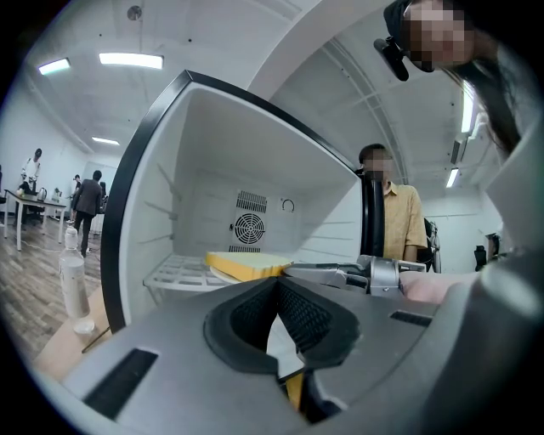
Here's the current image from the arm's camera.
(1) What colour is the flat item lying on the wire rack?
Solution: The flat item on the rack is yellow.
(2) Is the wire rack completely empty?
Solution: No, there is a flat item lying on it.
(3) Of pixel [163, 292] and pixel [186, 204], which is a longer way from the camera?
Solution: Pixel [186, 204]
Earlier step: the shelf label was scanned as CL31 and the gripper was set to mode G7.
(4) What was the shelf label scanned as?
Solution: The shelf label was scanned as CL31.
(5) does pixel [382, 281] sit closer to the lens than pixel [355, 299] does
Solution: No
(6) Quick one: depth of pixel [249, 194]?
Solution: 345 millimetres
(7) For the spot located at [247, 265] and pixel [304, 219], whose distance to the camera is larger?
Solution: Pixel [304, 219]
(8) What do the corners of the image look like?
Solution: The corners are dark, as is common with a wide fisheye lens.
